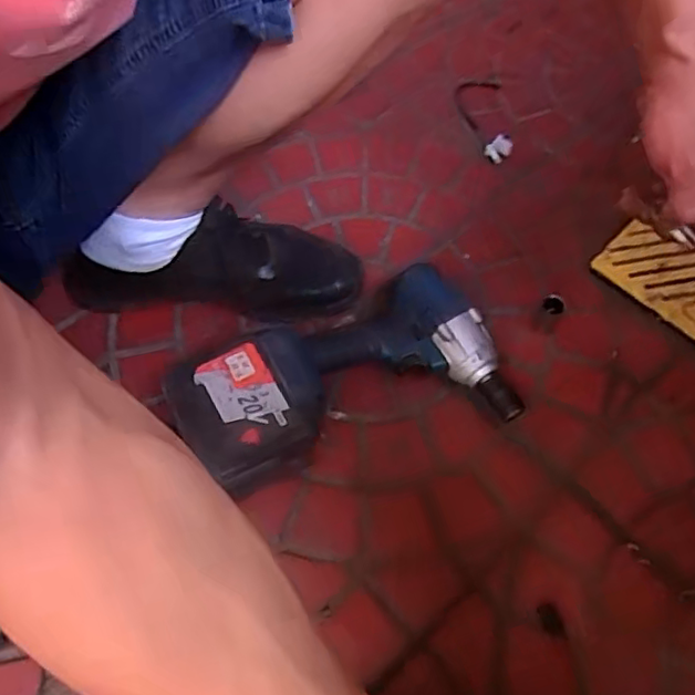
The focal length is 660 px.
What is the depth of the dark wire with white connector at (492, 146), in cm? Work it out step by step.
Opposite edges: (475, 80), (492, 164)
Actual size across the line of sight: about 10.4 cm
Apparent size = sqrt((492 - 475)^2 + (164 - 80)^2) = 86 px
Depth = focal length * actual size / apparent size = 660 * 10.4 / 86 = 79.8 cm
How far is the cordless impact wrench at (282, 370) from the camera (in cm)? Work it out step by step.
Opposite edges: (192, 450), (488, 328)
Actual size across the line of sight: about 28.0 cm
Apparent size = sqrt((488 - 192)^2 + (450 - 328)^2) = 320 px
Depth = focal length * actual size / apparent size = 660 * 28.0 / 320 = 57.8 cm
